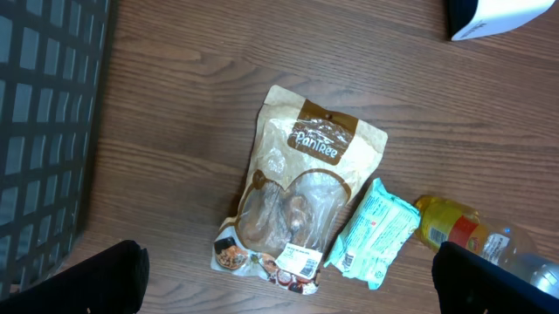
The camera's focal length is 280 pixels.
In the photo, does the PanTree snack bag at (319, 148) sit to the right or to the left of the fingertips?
right

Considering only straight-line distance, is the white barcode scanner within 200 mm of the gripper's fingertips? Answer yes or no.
No.

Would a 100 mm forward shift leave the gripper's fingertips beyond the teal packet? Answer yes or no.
No.

